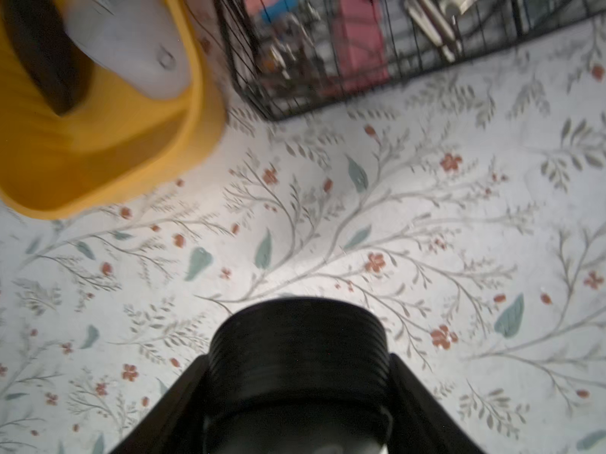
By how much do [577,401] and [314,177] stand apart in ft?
0.839

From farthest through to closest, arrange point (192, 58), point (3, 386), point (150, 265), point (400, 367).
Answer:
1. point (3, 386)
2. point (150, 265)
3. point (192, 58)
4. point (400, 367)

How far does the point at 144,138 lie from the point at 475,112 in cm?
26.7

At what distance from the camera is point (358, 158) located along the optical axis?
20.2 cm

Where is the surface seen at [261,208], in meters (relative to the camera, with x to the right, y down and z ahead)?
(-0.036, -0.015, 0.214)

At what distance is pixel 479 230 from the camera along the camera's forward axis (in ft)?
0.645

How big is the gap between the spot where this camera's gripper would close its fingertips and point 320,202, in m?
0.132

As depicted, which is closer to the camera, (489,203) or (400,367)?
(400,367)

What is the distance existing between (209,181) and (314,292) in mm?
125

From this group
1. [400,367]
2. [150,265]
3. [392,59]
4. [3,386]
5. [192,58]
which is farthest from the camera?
[3,386]

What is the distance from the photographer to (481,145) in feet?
0.629

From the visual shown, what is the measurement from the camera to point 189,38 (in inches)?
5.52

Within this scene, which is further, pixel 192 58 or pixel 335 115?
pixel 335 115

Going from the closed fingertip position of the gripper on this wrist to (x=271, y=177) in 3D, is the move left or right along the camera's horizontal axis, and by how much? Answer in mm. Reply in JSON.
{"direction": "left", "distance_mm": 25}

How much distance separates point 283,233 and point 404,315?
11.7 centimetres

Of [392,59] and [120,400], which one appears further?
[120,400]

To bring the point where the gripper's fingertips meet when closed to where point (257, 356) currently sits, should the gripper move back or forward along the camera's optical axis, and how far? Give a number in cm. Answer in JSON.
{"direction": "back", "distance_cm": 2.7}

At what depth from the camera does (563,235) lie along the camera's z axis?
0.625 ft

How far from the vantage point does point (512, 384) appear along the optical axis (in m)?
0.203

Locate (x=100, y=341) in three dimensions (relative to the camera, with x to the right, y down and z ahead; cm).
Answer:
(-19.3, 10.2, 24.2)

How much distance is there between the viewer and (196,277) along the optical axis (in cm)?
22.6

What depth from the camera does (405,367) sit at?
8.3 centimetres

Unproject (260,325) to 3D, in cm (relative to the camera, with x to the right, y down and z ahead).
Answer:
(-1.2, 2.6, 7.3)

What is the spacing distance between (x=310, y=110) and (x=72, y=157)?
204mm

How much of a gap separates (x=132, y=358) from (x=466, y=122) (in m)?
0.344

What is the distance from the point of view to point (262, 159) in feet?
0.691

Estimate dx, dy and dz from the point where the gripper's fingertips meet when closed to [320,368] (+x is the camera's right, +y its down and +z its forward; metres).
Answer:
(0.005, -0.015, -0.031)
